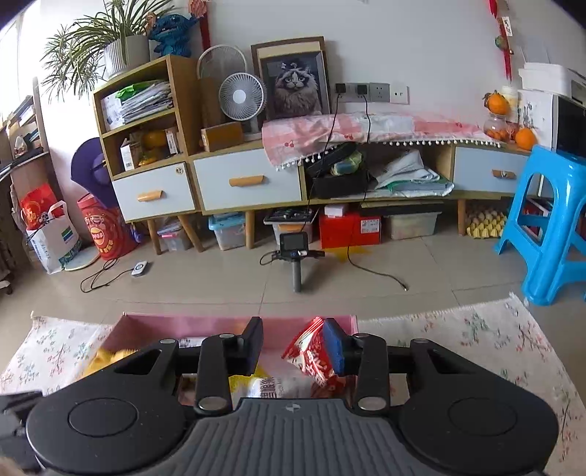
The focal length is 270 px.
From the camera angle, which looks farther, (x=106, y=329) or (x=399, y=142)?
(x=399, y=142)

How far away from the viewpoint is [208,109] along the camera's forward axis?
867 millimetres

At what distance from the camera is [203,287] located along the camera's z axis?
91.2 cm

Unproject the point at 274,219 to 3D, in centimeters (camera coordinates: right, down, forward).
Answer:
(-7.1, -14.4, 98.1)

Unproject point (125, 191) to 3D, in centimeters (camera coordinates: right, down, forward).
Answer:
(-67.8, -27.2, 91.8)

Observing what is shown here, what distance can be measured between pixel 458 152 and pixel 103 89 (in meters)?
1.336

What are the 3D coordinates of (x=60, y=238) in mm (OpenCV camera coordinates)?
(-1335, -119, 1123)

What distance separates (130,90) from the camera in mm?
702

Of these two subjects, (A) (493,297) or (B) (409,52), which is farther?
(B) (409,52)

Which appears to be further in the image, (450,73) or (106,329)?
(450,73)

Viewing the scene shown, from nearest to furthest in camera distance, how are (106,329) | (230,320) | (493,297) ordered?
(230,320) → (106,329) → (493,297)

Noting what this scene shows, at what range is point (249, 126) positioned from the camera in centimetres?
94.3

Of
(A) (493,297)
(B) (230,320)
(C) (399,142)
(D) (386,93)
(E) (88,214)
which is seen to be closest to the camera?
(B) (230,320)

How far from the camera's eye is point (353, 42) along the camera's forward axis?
0.813 metres

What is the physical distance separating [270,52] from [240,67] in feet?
0.431

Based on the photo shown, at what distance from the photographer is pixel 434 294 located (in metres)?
0.746

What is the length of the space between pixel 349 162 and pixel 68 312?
4.156ft

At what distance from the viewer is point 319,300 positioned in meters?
0.800

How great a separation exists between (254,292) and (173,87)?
752 mm

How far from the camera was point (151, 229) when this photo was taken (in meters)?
1.060

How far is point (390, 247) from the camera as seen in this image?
0.970m

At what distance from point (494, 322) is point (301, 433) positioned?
0.978 ft

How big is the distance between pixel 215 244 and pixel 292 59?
831 mm
